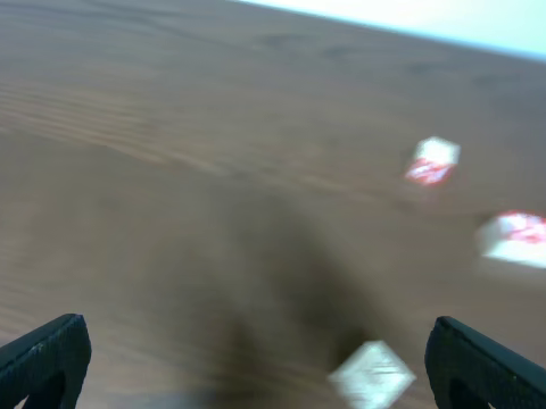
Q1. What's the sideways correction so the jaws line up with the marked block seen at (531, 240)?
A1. Right: 23.4 centimeters.

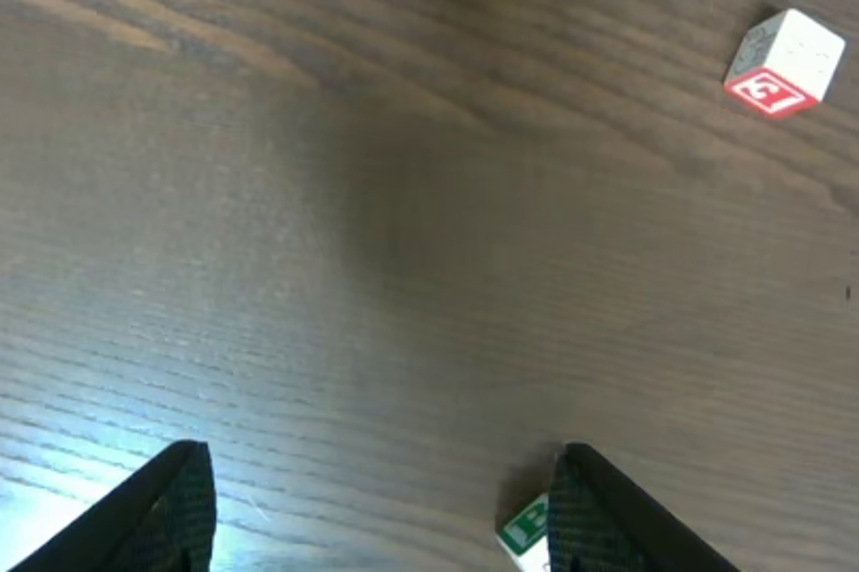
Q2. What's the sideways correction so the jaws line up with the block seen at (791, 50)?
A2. Right: 17.3 centimeters.

